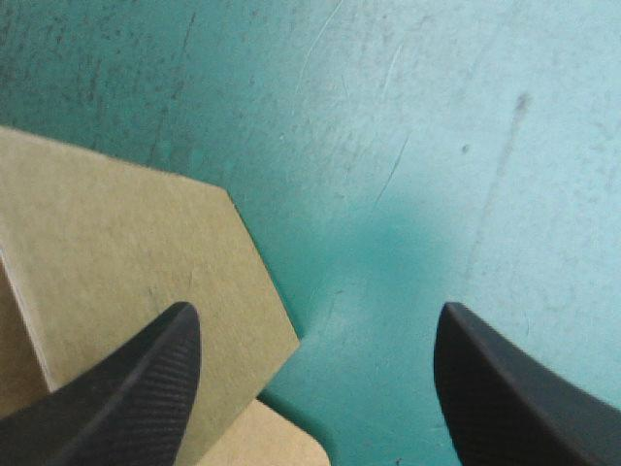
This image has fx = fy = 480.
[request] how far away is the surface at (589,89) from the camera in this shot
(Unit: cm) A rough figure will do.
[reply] roughly 25 centimeters
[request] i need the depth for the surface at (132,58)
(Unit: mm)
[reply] roughly 290 millimeters
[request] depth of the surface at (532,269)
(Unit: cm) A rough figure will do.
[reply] roughly 25 centimeters
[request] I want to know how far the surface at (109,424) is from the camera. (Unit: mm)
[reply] roughly 72 millimeters
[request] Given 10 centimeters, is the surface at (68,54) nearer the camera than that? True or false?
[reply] false
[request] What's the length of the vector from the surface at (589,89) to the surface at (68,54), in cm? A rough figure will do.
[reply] roughly 30 centimeters
